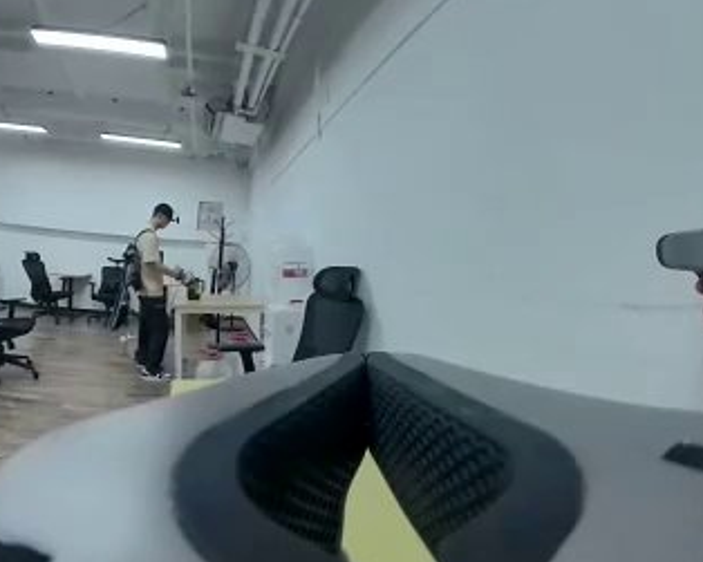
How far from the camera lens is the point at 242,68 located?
7.804 ft

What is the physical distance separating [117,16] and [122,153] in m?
3.075

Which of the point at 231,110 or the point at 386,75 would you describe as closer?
the point at 386,75

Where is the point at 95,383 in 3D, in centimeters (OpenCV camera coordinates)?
(-225.3, 103.7, 268.2)

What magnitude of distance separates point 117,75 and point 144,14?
50.69 inches

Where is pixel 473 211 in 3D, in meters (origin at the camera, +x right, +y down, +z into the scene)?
(0.381, -0.205, 0.997)

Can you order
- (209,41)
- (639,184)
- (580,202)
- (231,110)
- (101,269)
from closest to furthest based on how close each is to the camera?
(639,184), (580,202), (209,41), (231,110), (101,269)

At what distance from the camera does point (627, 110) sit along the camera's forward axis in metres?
0.520

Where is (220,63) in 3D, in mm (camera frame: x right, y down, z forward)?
(-1558, -2420, 3183)

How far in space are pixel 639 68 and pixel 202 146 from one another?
19.163ft

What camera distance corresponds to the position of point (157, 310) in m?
3.085

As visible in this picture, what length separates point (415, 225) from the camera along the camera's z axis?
129.2 cm

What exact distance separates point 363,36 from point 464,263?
61.04 inches

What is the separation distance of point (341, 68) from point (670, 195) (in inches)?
82.72

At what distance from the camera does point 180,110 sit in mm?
4443

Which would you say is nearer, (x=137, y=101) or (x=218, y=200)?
(x=137, y=101)

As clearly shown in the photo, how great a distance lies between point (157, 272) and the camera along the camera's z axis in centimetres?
305.4

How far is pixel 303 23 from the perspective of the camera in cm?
271.8

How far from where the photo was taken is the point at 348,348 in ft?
5.168

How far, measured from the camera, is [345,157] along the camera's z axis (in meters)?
1.906

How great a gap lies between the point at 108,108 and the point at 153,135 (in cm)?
82.1

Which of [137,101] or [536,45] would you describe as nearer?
[536,45]

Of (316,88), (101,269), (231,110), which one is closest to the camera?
(316,88)
